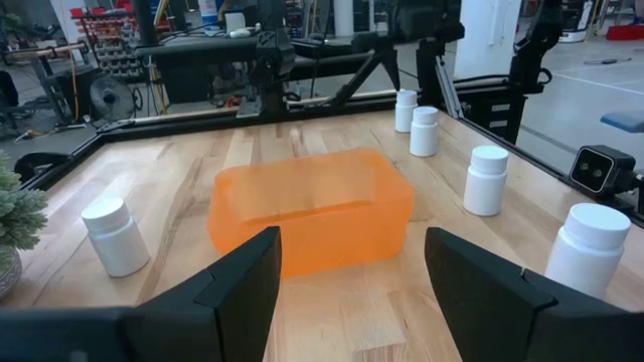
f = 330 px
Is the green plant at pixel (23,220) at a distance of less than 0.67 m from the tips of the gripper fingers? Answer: Yes
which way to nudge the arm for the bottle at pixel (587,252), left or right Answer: right
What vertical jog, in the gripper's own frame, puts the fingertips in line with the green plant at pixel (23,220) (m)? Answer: down: 0.081
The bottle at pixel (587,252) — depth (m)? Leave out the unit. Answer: 0.249
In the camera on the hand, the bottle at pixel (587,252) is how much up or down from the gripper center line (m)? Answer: down: 0.079
